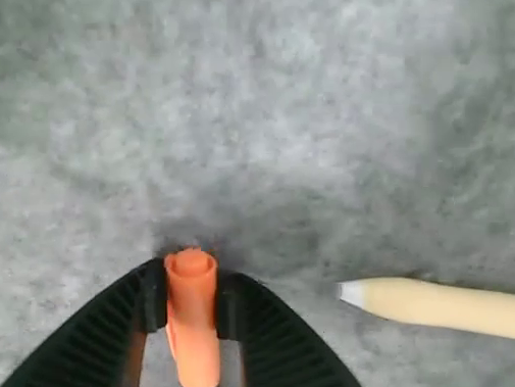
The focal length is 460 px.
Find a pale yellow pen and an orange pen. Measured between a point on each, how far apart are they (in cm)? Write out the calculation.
Pale yellow pen: pixel (440, 303), depth ≈ 11.4 cm
Orange pen: pixel (191, 313), depth ≈ 11.2 cm
Difference in the image plane ≈ 6.2 cm
Depth difference = 11.4 − 11.2 = 0.2 cm
Total distance = √(difference in the image plane² + depth difference²) = √(6.2² + 0.2²) = 6.2 cm
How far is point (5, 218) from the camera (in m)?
0.12
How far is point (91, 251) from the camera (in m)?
0.12
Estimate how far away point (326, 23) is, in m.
0.09
